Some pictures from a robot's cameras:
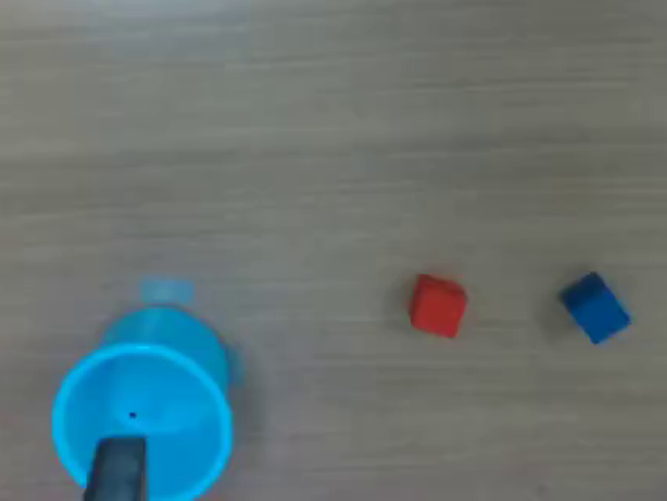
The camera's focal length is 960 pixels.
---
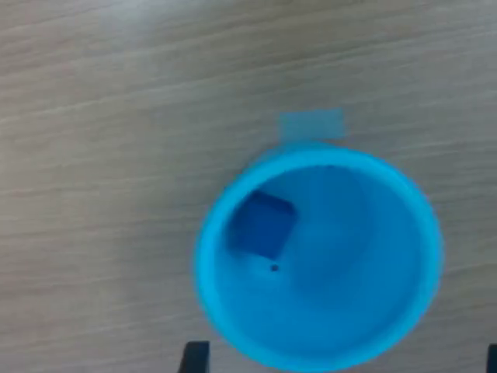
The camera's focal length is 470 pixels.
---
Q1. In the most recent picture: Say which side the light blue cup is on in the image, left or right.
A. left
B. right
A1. B.

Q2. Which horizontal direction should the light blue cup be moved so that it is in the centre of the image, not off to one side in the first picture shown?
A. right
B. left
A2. A.

